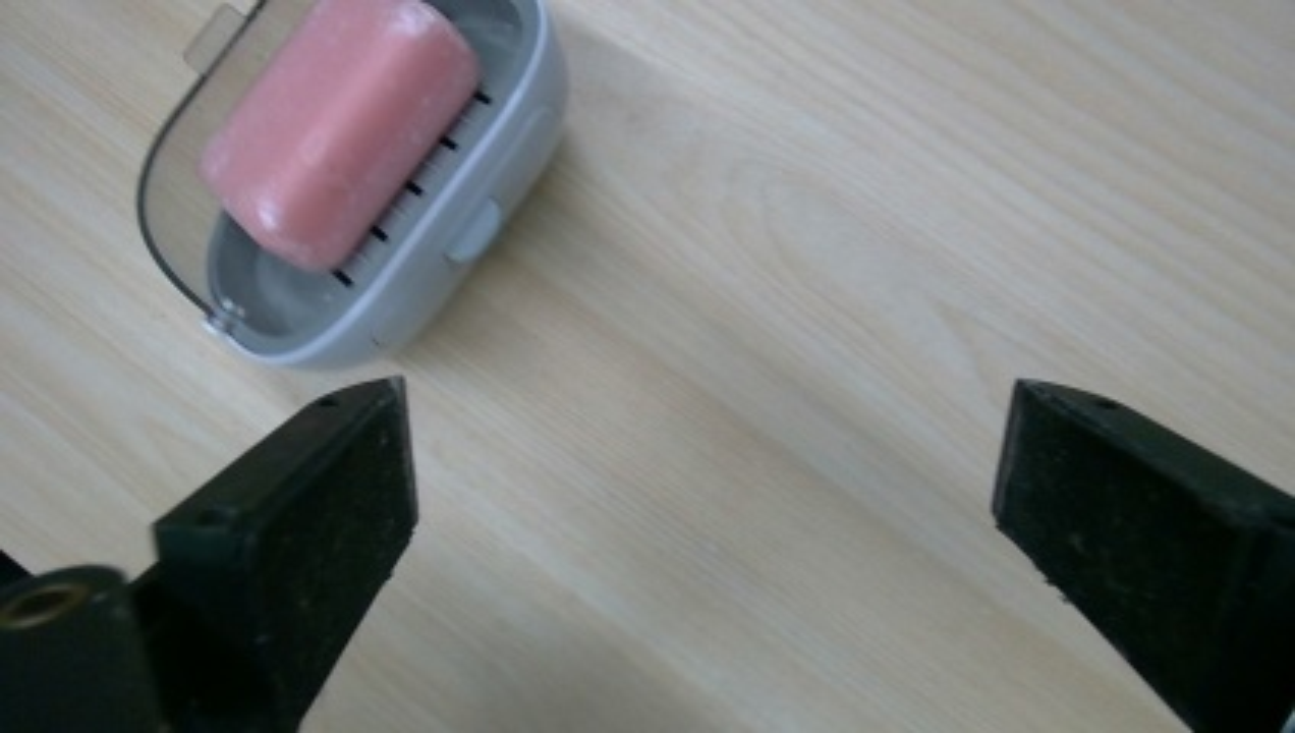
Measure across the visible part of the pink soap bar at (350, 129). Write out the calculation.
True span ≈ 4.7 cm
Edges: (269, 66), (409, 175)
Apparent span = √((409 - 269)² + (175 - 66)²) = 177 px
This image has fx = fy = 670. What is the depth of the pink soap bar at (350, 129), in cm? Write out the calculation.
Distance from the camera = focal length · true span / apparent span = 670 · 4.7 / 177 = 17.8 cm
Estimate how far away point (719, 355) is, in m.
0.228
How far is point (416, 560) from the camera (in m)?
0.230
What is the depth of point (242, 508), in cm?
6.2
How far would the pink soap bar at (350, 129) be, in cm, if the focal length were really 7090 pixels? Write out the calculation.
Distance from the camera = focal length · true span / apparent span = 7090 · 4.7 / 177 = 188.3 cm
